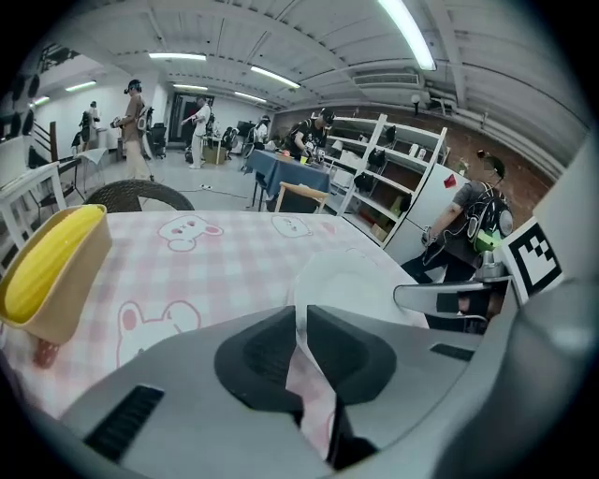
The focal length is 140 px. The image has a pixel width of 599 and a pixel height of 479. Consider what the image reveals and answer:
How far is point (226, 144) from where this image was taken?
3.86m

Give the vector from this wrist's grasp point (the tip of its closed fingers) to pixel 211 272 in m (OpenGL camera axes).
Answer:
(-0.106, 0.013, -0.031)

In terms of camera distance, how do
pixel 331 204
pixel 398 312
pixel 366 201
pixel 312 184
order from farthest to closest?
pixel 331 204 → pixel 366 201 → pixel 312 184 → pixel 398 312

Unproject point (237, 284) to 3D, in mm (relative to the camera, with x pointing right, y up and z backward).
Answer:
(-66, -52, -142)

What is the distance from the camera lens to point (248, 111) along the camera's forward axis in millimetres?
4546

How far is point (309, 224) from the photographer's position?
0.31 m

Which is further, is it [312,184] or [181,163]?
[181,163]

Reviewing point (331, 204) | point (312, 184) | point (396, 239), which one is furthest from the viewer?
point (331, 204)

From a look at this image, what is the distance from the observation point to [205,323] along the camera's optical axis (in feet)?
0.32

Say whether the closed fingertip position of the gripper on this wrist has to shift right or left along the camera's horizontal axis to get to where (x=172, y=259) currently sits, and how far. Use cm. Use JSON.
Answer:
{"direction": "left", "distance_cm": 15.6}

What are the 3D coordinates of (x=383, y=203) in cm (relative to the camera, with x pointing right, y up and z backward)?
(165.8, 65.6, -250.4)

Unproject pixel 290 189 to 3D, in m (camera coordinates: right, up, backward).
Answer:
(-0.054, 0.313, -0.903)

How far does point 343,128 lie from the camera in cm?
283.2

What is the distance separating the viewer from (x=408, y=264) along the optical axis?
171.3 centimetres

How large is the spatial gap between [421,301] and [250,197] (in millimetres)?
2143

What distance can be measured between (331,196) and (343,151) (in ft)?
3.13

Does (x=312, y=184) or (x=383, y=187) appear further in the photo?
(x=383, y=187)

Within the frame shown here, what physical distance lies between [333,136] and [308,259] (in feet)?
11.17

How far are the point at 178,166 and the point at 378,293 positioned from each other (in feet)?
14.35

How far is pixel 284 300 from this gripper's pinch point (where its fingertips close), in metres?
0.04

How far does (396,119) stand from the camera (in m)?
2.02

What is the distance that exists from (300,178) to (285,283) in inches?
48.82

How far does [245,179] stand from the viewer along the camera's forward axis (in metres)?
3.03

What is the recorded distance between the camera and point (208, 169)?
9.701ft

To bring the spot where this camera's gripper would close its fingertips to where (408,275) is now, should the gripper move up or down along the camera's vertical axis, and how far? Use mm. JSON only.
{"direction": "down", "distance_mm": 35}

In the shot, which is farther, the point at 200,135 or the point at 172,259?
the point at 200,135

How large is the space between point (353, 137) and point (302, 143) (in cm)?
202.3
